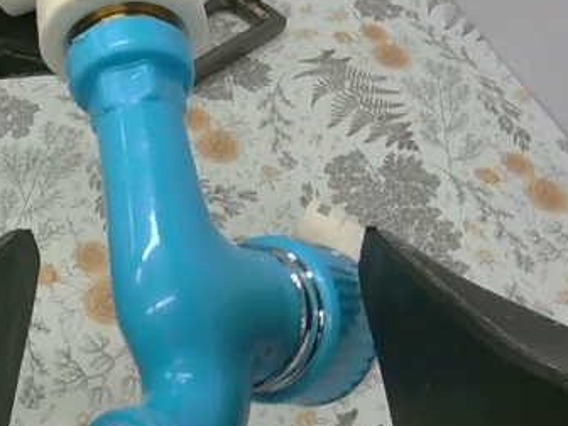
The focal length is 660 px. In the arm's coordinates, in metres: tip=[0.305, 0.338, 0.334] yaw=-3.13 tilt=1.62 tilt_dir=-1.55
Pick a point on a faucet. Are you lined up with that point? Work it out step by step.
Faucet: at (176, 303)
Spot straight below the gripper: (197, 247)
Error right in the picture: about -0.006 m
Error up in the picture: about -0.029 m
Picture right, in the arm's axes = (cos(yaw), sin(yaw)) = (cos(-3.13), sin(-3.13)) = (-1.000, -0.012)
Picture up, in the arm's axes = (-sin(yaw), cos(yaw)) = (0.012, -1.000)
Move = error right * picture right + error up * picture up = -0.006 * (-1.000, -0.012) + (-0.029) * (0.012, -1.000) = (0.006, 0.029) m
Target = tip + move = (0.305, 0.338) + (0.006, 0.029) = (0.311, 0.367) m
Length of the move = sqrt(0.006^2 + 0.029^2) = 0.030 m
Lined up (within 0.02 m)? 0.030 >= 0.02, so no
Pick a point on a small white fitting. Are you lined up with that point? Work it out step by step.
Small white fitting: at (325, 222)
Spot straight below the gripper: (197, 247)
Error right in the picture: about 0.131 m
Error up in the picture: about 0.227 m
Picture right, in the arm's axes = (cos(yaw), sin(yaw)) = (cos(-3.13), sin(-3.13)) = (-1.000, -0.012)
Picture up, in the arm's axes = (-sin(yaw), cos(yaw)) = (0.012, -1.000)
Move = error right * picture right + error up * picture up = 0.131 * (-1.000, -0.012) + 0.227 * (0.012, -1.000) = (-0.128, -0.229) m
Target = tip + move = (0.305, 0.338) + (-0.128, -0.229) = (0.177, 0.109) m
Length of the move = sqrt((-0.128)^2 + (-0.229)^2) = 0.262 m
Lined up (within 0.02 m)? 0.262 >= 0.02, so no
